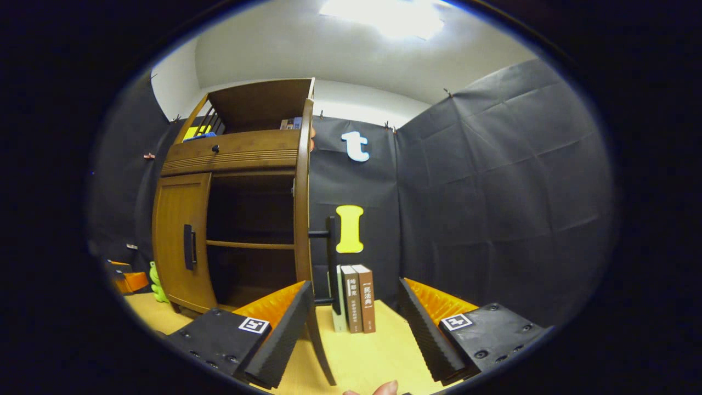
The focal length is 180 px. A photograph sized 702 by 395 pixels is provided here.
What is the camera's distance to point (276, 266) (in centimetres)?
67.1

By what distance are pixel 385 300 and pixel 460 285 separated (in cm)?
55.1

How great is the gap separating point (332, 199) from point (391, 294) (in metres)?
0.845

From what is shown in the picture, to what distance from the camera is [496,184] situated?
2.023 ft

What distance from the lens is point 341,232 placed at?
106.3cm

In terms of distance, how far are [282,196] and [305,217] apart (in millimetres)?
617

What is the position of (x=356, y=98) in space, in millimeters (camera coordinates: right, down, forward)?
(57, -1638, 2063)

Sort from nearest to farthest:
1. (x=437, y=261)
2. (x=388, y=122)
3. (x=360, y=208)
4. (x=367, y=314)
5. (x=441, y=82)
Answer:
1. (x=367, y=314)
2. (x=437, y=261)
3. (x=360, y=208)
4. (x=388, y=122)
5. (x=441, y=82)

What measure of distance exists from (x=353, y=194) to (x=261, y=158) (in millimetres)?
767

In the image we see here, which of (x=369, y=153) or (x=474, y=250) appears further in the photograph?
(x=369, y=153)

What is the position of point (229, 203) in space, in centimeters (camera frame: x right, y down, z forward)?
(-54.3, 1.0, 64.2)

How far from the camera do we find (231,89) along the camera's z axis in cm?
57.5

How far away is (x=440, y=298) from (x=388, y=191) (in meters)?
1.182

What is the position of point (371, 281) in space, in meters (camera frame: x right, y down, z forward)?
(0.058, 0.268, 0.472)

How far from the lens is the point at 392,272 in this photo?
1.084m

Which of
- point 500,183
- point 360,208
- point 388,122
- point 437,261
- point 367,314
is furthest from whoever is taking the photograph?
point 388,122

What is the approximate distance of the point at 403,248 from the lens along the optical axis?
3.649 ft

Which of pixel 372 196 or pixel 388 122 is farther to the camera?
pixel 388 122

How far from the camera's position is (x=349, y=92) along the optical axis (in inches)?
81.91

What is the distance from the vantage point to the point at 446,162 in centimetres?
92.1

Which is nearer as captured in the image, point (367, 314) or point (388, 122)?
point (367, 314)

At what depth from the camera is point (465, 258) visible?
708 millimetres

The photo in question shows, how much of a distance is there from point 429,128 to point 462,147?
1.176 ft
